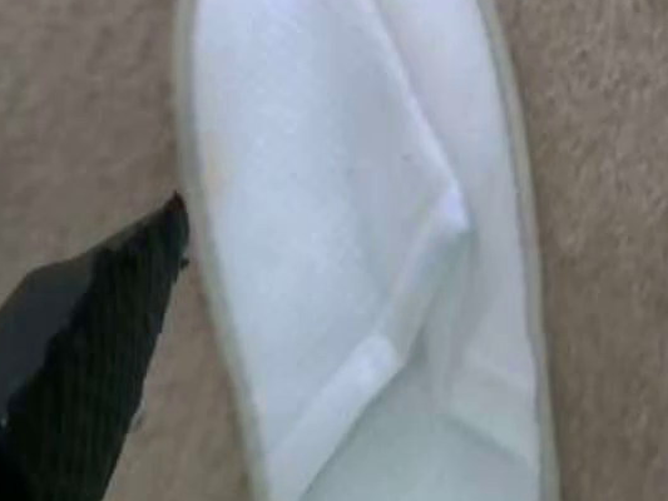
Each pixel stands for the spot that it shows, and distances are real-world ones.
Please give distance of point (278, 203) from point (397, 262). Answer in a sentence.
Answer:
A straight line from point (278, 203) to point (397, 262) would be 4.4 cm long.
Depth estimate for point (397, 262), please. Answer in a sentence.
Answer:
Measured from the camera, point (397, 262) is 18.9 cm away.
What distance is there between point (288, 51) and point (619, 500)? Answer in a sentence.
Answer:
distance from point (288, 51) to point (619, 500) is roughly 15.6 cm
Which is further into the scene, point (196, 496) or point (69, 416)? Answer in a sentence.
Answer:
From the camera's viewpoint, the farther of point (196, 496) and point (69, 416) is point (196, 496).
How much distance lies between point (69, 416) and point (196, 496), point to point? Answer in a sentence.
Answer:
The straight-line distance between point (69, 416) and point (196, 496) is 13.1 cm.
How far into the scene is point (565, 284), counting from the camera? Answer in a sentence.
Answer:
The picture puts point (565, 284) at a depth of 20.3 cm.
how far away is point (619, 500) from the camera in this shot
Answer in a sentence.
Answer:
Seen from the camera, point (619, 500) lies at a depth of 19.3 cm.
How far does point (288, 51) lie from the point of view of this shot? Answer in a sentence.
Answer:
The distance between the camera and point (288, 51) comes out to 20.6 cm.
